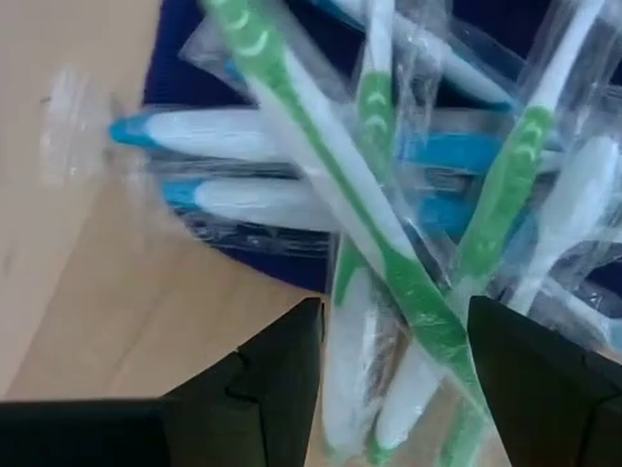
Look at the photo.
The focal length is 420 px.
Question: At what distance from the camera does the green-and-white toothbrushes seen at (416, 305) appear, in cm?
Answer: 11.2

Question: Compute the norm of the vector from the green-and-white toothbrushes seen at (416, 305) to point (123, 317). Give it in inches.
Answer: 3.4

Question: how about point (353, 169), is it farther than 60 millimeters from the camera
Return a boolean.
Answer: true

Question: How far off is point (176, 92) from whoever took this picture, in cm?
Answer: 12.3

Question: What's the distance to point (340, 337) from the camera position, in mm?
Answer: 120

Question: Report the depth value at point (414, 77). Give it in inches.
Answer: 4.5

